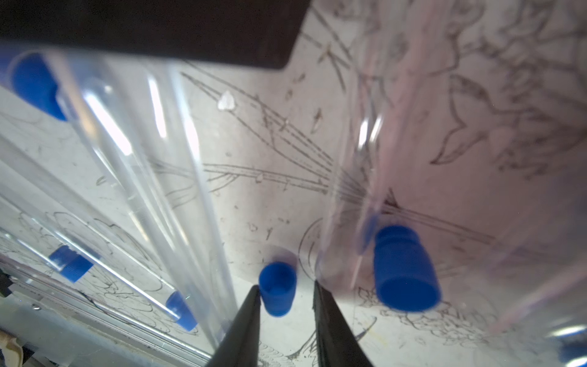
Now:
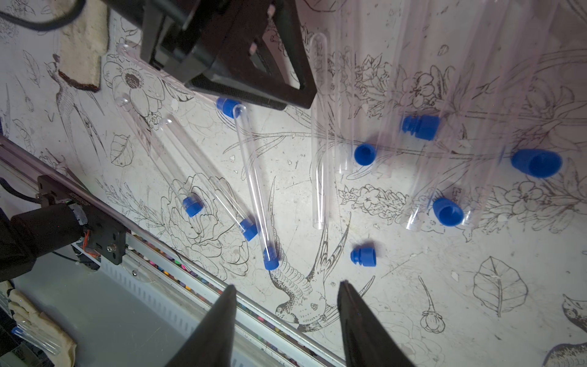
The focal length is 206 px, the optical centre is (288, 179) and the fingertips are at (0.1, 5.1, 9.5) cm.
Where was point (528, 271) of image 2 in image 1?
out of view
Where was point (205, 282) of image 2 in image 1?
[143, 328]
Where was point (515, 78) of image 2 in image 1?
out of view
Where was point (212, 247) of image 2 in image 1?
[136, 301]
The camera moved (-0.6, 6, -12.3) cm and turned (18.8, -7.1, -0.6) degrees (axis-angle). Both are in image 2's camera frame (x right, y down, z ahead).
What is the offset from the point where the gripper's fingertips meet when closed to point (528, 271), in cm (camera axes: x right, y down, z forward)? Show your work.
Same point in image 1: out of view, so can't triangulate
Estimated depth ≈ 15.3 cm
Right of the camera ≈ 17.9 cm
Down from the camera ≈ 6.4 cm
Offset = (right, down, depth) - fingertips = (17.9, 6.4, 15.3) - (0.1, 5.1, 9.5) = (17.8, 1.3, 5.8) cm
Between the fingers? no
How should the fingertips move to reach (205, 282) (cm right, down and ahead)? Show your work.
Same point in image 1: (143, 328)
Lens distortion: small
Without the rotation = (143, 328) rotated by (-18.8, 7.1, 0.6) degrees = (132, 442)
Parallax in y = 442 - 282 = 160 px
Pixels from centre = 442 - 179 = 263 px
Depth = (focal length × move down - pixels from centre × move ahead) / parallax = (206 × 6 - 263 × (-12.3)) / 160 = (1236 - (-3234.9)) / 160 = 4470.9 / 160 = 27.9 cm
Right of the camera ≈ -11.2 cm
Down from the camera ≈ 12.9 cm
Offset = (right, down, depth) - fingertips = (-11.2, 12.9, 27.9) - (0.1, 5.1, 9.5) = (-11.3, 7.8, 18.4) cm
Between the fingers? no
